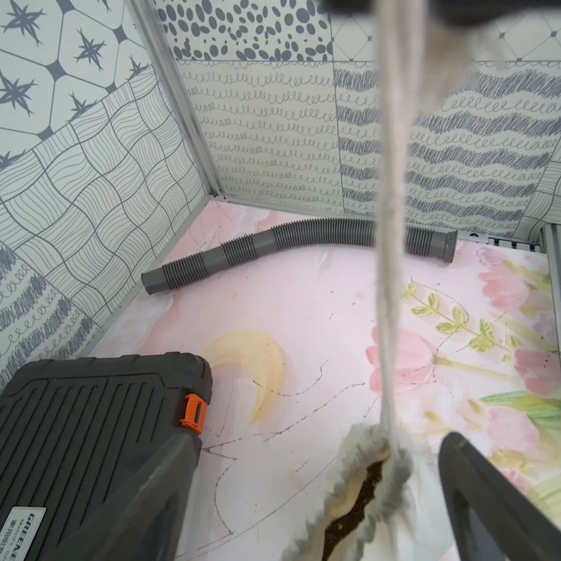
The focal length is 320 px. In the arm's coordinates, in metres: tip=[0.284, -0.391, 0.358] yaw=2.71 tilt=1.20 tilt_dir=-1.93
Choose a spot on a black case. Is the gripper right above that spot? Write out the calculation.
Black case: pixel (83, 447)
Where the gripper would land: (368, 538)
Offset right in the image ~ -0.320 m
Offset up in the image ~ 0.076 m
Image right, in the arm's axes = (cos(yaw), sin(yaw)) = (cos(2.71), sin(2.71)) = (-0.908, 0.418)
Image up, in the arm's axes = (-sin(yaw), cos(yaw)) = (-0.418, -0.908)
Move = offset right * image right + offset up * image up = -0.320 * (-0.908, 0.418) + 0.076 * (-0.418, -0.908) = (0.259, -0.203) m
New position = tip + move = (0.284, -0.391) + (0.259, -0.203) = (0.543, -0.594) m
Length of the move = sqrt(0.259**2 + (-0.203)**2) = 0.329 m
Lined up (within 0.02 m)? 0.329 >= 0.02, so no
